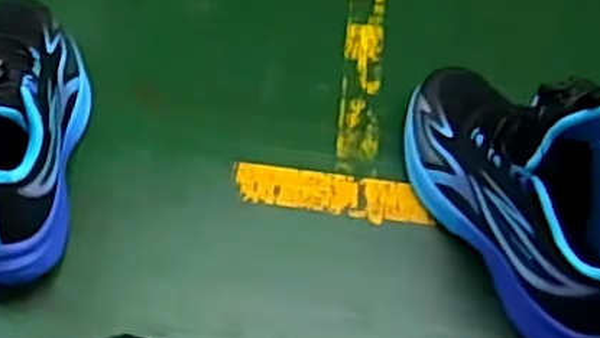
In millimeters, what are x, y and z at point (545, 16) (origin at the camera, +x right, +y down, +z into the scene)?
(227, -141, 808)

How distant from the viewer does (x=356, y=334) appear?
1.945ft

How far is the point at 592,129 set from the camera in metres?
0.561

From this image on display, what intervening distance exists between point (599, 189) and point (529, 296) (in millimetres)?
89

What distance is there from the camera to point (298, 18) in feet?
2.572

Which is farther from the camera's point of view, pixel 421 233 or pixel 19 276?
pixel 421 233

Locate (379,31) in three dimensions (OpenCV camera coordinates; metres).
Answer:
(0.070, -0.123, 0.768)

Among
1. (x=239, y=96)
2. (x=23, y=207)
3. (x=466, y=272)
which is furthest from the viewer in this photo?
(x=239, y=96)

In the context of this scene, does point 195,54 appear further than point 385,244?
Yes

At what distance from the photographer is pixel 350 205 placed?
0.663 meters

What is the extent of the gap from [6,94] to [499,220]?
1.120 ft

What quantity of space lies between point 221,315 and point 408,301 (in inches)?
5.20

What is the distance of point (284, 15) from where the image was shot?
2.592 ft

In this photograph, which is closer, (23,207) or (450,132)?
(23,207)

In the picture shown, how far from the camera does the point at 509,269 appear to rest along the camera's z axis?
0.589 meters

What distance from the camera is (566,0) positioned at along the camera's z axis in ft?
2.681

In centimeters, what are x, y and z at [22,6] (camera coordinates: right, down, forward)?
(-22.3, -13.1, 67.9)

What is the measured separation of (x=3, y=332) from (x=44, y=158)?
4.89 inches

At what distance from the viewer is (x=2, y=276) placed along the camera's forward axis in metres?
0.568

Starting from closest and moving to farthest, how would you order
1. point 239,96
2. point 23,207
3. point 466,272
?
point 23,207 → point 466,272 → point 239,96

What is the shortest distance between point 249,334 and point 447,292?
144mm

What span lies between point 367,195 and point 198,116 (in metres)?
0.172

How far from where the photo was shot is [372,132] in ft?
2.307
